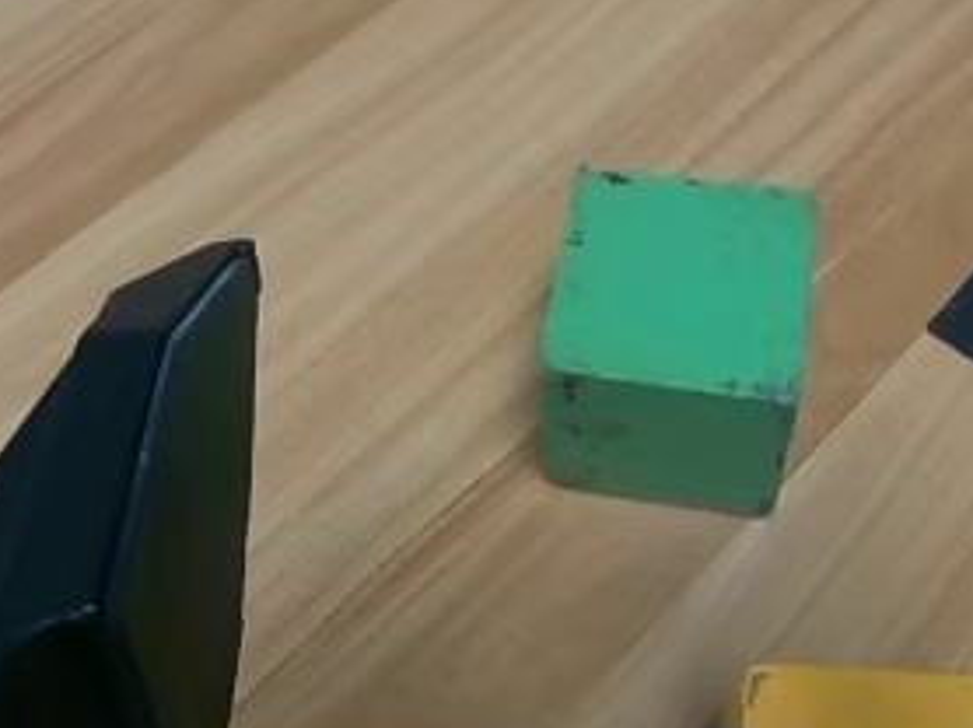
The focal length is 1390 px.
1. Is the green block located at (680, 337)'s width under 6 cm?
Yes.
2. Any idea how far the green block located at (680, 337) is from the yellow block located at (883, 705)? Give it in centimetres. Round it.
Around 6 cm, point to point.
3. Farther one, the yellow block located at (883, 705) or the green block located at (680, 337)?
That's the green block.
